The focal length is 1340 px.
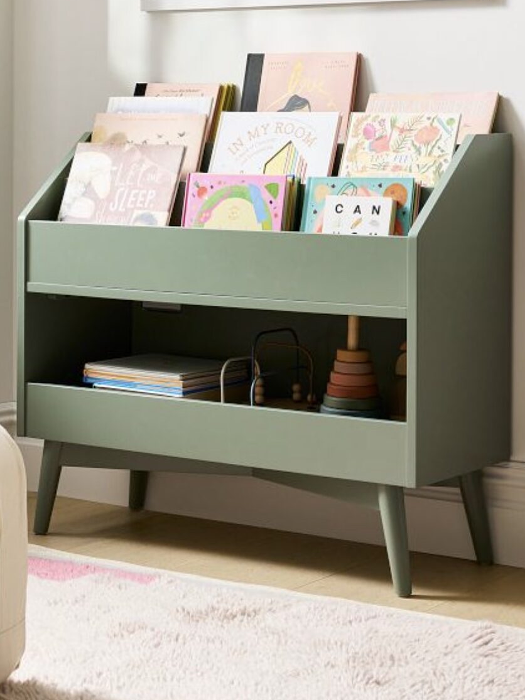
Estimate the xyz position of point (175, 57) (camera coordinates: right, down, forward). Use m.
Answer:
(-0.20, -0.67, 3.07)

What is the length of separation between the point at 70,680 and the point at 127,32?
1.69 metres

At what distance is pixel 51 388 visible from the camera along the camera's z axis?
2.90 metres

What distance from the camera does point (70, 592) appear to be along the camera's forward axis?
95.6 inches

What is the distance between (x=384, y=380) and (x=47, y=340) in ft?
2.49

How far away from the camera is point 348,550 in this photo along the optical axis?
2846mm

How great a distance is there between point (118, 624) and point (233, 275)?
0.74 m

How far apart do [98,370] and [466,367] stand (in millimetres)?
814

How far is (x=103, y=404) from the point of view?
2.83m

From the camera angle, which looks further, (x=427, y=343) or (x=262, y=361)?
(x=262, y=361)

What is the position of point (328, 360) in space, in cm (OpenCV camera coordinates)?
(14, 2, 291)

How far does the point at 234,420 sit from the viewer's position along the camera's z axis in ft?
8.73

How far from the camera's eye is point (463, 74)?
271cm

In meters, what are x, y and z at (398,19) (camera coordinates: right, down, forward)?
(0.28, -0.69, 2.78)

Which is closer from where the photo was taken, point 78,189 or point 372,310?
point 372,310

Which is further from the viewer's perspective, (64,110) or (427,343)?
(64,110)

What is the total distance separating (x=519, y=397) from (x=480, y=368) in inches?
6.3

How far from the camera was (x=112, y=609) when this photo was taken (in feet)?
7.66

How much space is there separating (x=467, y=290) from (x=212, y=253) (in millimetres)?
506

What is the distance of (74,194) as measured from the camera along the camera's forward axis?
9.60 ft

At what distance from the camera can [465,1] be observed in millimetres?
2699
